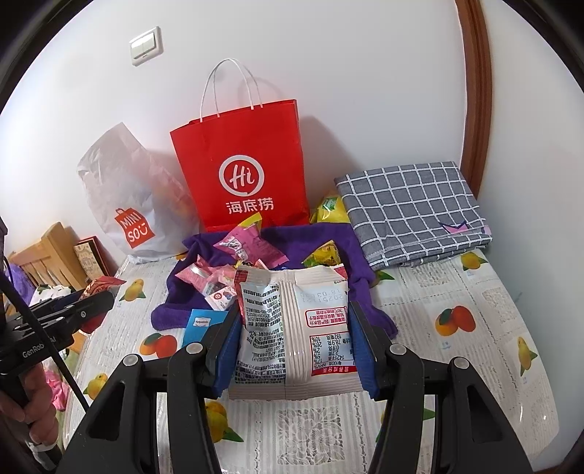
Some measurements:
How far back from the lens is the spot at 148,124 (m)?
I'd estimate 0.400 meters.
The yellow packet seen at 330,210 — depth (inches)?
18.0 inches from the camera.
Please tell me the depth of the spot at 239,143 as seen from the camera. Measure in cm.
Somewhere near 34.1 centimeters.
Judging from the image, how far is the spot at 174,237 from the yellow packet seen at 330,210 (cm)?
roughly 34.2 centimeters
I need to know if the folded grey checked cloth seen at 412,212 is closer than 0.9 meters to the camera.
yes
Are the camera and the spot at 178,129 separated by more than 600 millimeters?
no
